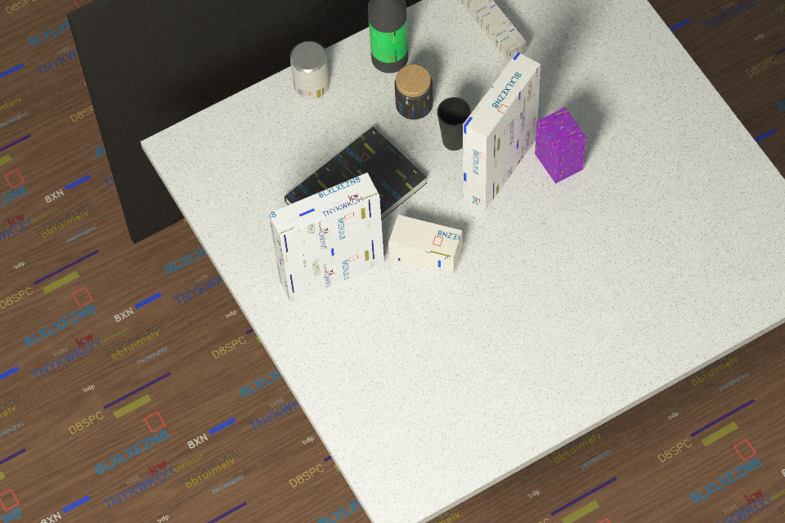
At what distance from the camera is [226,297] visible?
17.327 ft

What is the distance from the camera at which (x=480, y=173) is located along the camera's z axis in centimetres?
427.5

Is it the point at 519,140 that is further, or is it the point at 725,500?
the point at 725,500

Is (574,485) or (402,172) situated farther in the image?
(574,485)

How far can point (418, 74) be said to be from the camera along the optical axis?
442.2 centimetres

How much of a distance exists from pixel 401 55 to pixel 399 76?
9.4 cm

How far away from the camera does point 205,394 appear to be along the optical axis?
16.956ft

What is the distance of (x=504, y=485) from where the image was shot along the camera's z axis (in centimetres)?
504.3

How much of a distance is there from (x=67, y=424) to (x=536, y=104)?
147.9 cm

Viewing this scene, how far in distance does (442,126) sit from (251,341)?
1.058m

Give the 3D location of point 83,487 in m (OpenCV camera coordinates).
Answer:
(-0.702, 0.514, 5.071)

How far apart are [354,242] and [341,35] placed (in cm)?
99.7

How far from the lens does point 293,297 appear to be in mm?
4299

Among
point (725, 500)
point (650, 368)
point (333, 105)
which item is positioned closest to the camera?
point (650, 368)

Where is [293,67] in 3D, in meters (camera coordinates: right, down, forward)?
(-0.196, -0.387, 4.436)

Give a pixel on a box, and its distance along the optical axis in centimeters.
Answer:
(560, 145), 430.7 centimeters

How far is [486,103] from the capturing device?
4.175 m

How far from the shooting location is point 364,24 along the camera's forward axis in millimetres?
5100
